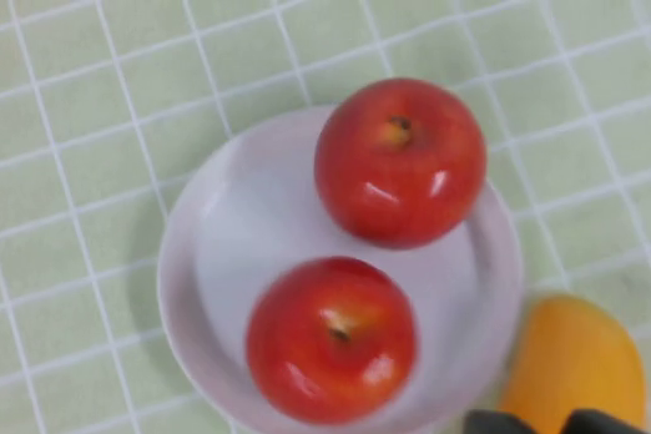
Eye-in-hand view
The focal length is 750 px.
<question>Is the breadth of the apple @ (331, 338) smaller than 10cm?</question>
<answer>yes</answer>
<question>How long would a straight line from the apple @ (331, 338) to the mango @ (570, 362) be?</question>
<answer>109mm</answer>
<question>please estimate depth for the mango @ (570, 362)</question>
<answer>339mm</answer>
